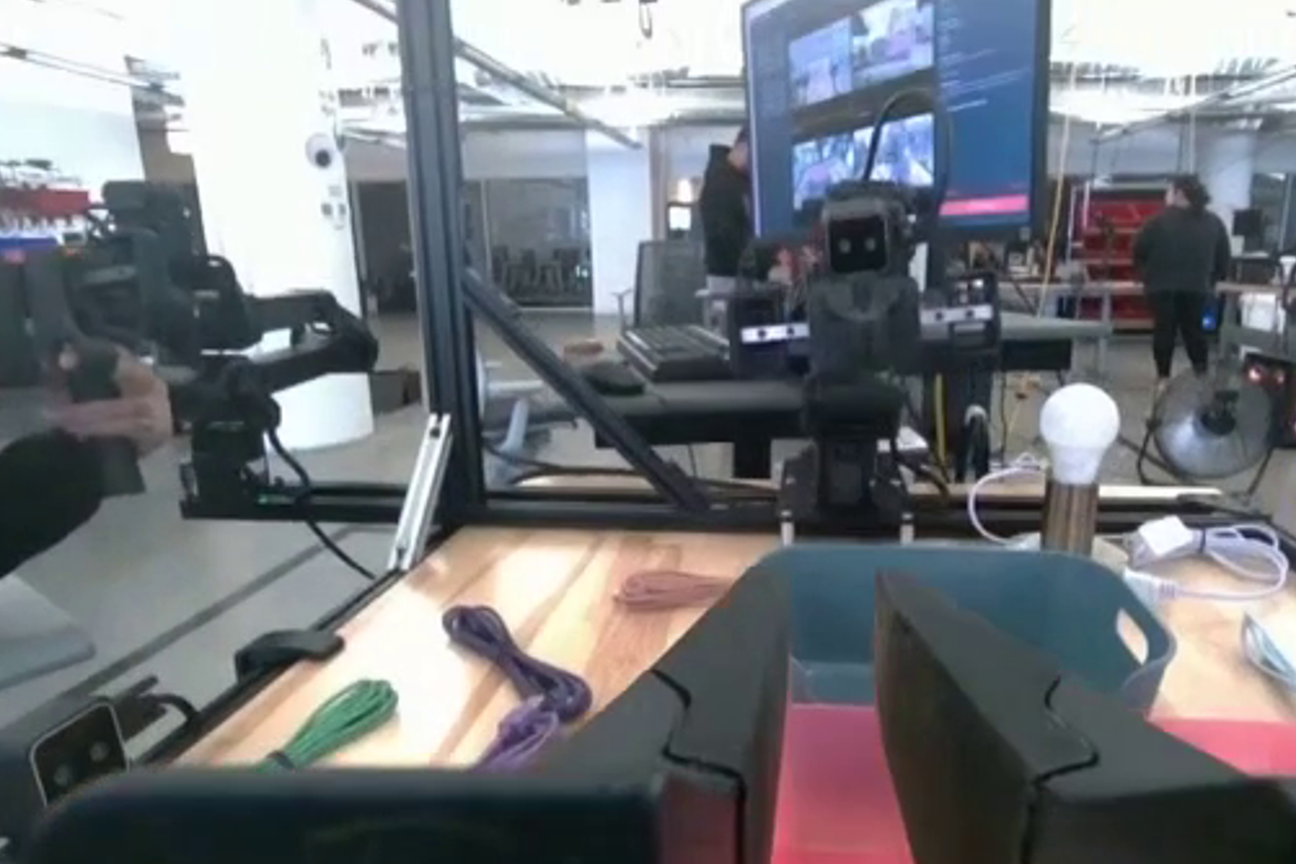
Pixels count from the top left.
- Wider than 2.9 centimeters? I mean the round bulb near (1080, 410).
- yep
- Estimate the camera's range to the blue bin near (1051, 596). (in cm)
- 49.2 centimeters
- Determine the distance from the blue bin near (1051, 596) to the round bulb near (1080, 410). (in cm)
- 18.9 centimeters
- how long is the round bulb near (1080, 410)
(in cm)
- 7.6 centimeters
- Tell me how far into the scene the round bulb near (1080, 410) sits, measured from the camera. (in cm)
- 62.5 centimeters
